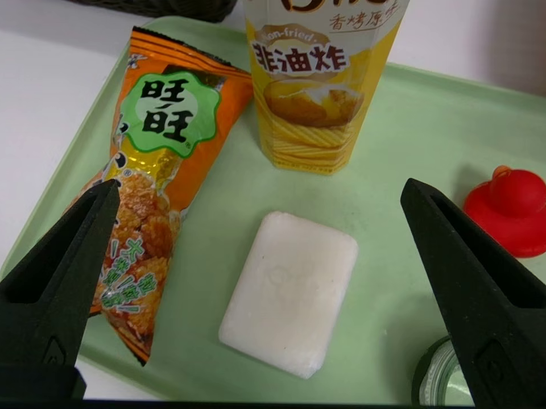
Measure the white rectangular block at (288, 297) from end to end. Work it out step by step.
Physical size ≈ 8.4 cm
Opposite edges: (265, 362), (316, 224)
Size in the image = √((316 - 265)² + (362 - 224)²) = 147 px
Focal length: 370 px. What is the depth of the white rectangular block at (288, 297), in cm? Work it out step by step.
Distance from the camera = focal length · physical size / size in the image = 370 · 8.4 / 147 = 21.1 cm
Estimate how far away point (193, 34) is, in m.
0.312
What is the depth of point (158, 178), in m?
0.217
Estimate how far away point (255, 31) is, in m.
0.150
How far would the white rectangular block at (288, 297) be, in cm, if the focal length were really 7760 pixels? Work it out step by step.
Distance from the camera = focal length · physical size / size in the image = 7760 · 8.4 / 147 = 443.4 cm
